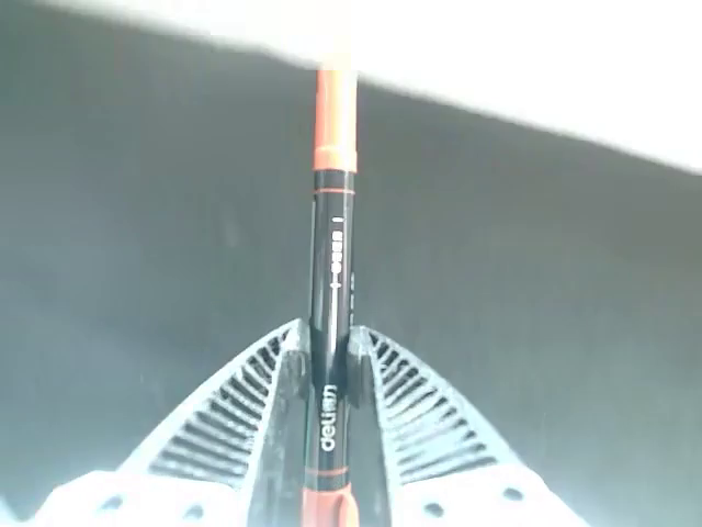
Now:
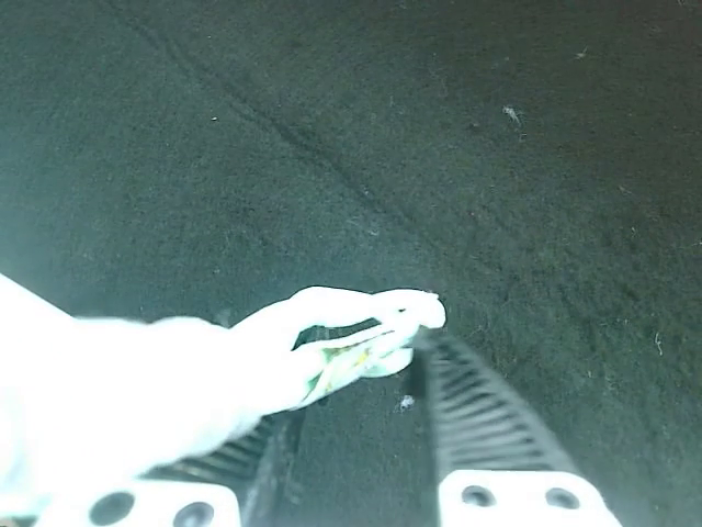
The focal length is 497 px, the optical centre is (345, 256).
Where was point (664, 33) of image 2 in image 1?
hidden
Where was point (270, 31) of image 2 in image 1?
out of view
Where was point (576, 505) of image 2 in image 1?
on the gripper
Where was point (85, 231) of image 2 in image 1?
out of view
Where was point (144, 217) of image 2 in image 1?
out of view
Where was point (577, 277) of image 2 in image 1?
hidden
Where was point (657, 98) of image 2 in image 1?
hidden
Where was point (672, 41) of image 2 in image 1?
hidden
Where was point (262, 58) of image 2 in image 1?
out of view
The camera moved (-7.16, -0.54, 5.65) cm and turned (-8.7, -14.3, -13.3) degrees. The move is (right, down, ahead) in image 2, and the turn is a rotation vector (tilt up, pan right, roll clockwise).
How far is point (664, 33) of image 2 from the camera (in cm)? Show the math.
Match in image 1: hidden, so can't triangulate
Estimated depth ≈ 28.1 cm
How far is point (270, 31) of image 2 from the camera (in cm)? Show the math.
Match in image 1: out of view, so can't triangulate
Estimated depth ≈ 28.7 cm
